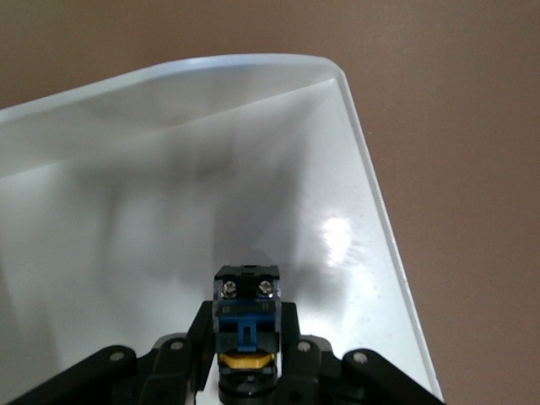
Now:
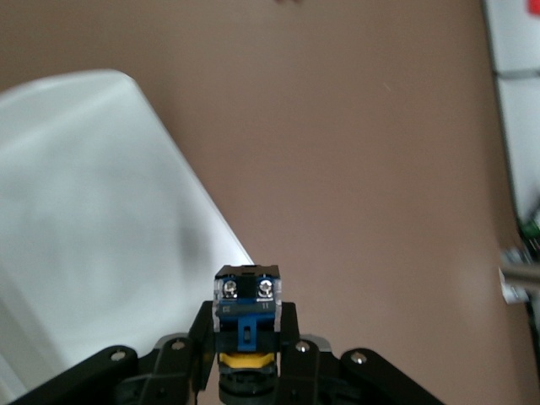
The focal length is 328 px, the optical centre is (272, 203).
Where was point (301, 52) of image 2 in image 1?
out of view
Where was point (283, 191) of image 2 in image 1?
[462, 277]
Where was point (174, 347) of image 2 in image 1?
on the gripper
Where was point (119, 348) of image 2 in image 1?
on the gripper
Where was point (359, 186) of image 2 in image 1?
out of view
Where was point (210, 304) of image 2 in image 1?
on the gripper
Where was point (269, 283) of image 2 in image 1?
moved
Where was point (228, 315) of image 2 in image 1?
moved
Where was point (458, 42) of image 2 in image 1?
out of view
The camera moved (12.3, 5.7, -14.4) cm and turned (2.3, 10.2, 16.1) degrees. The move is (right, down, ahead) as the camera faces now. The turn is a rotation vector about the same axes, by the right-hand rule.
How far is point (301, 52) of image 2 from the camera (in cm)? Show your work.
Match in image 1: out of view, so can't triangulate
Estimated depth ≈ 49.5 cm
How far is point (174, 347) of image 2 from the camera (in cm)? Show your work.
Match in image 1: it moves with the camera, so can't triangulate
Estimated depth ≈ 11.6 cm
